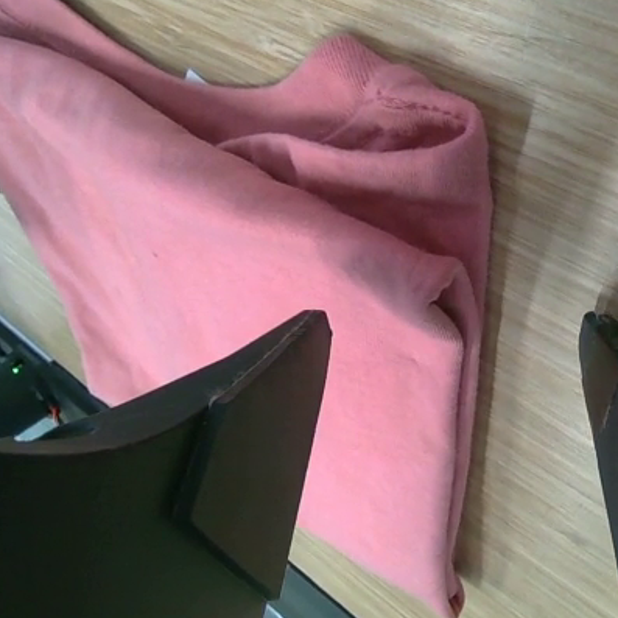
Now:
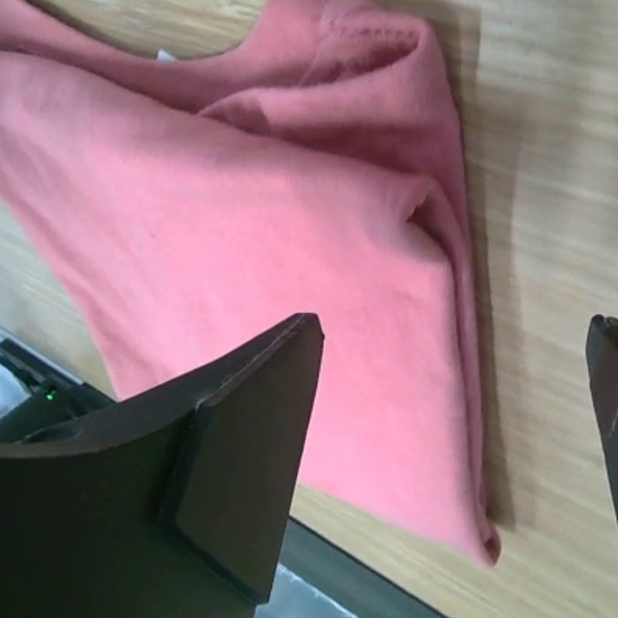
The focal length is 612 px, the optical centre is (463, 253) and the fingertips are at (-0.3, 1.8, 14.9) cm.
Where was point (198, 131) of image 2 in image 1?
[220, 169]
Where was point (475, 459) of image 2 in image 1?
[453, 522]
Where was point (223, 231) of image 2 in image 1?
[230, 266]
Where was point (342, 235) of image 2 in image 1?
[356, 295]
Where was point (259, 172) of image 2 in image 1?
[280, 226]
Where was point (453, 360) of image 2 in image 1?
[449, 429]
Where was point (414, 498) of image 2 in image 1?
[387, 547]
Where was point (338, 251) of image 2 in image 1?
[348, 308]
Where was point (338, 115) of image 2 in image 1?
[371, 182]
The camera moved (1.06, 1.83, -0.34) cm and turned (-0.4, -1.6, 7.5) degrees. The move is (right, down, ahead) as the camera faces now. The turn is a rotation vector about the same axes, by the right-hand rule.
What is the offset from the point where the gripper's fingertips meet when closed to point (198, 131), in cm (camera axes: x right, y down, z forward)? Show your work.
In image 1: (220, 169)
Lens distortion: small
Without the rotation = (220, 169) rotated by (0.4, 1.6, -7.5) degrees = (230, 197)
Disparity in y = 197 − 131 = 66 px
Pixels from centre = 197 − 253 = -56 px
Depth = (focal length × move down − pixels from centre × move ahead) / disparity = (612 × 1.83 − (-56) × (-0.34)) / 66 = (1119.96 − 19.04) / 66 = 1100.92 / 66 = 16.7 cm
Right of the camera = (x − centre x) × depth / focal length = (198 − 463) × 16.7 / 612 = -7.2 cm
Down from the camera = (y − centre y) × depth / focal length = (131 − 253) × 16.7 / 612 = -3.3 cm
From the fingertips = (right, down, depth) − fingertips = (-7.2, -3.3, 16.7) − (-0.3, 1.8, 14.9) = (-6.9, -5.1, 1.8) cm
Between the fingers? no
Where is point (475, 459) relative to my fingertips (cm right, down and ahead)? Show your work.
In image 1: (453, 522)
Lens distortion: small
Without the rotation = (453, 522) rotated by (0.4, 1.6, -7.5) degrees = (505, 515)
Disparity in y = 515 − 459 = 56 px
Pixels from centre = 515 − 253 = 262 px
Depth = (focal length × move down − pixels from centre × move ahead) / disparity = (612 × 1.83 − 262 × (-0.34)) / 56 = (1119.96 − (-89.08)) / 56 = 1209.04 / 56 = 21.6 cm
Right of the camera = (x − centre x) × depth / focal length = (475 − 463) × 21.6 / 612 = 0.4 cm
Down from the camera = (y − centre y) × depth / focal length = (459 − 253) × 21.6 / 612 = 7.3 cm
From the fingertips = (right, down, depth) − fingertips = (0.4, 7.3, 21.6) − (-0.3, 1.8, 14.9) = (0.7, 5.5, 6.7) cm
Between the fingers? no
